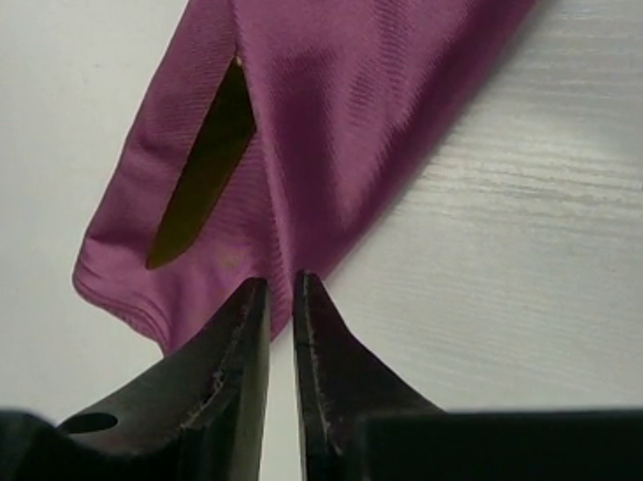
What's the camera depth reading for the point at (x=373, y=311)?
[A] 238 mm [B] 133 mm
A

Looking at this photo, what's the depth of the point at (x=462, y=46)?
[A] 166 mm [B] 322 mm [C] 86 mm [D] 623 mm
A

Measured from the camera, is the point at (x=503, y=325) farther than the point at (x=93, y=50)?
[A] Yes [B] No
B

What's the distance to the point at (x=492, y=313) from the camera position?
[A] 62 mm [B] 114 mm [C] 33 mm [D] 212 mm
D

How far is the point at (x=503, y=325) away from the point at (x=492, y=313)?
5 mm.

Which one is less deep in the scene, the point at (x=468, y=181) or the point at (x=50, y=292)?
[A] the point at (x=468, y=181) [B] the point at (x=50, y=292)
A

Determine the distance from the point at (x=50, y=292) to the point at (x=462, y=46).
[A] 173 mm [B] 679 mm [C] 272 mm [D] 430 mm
C

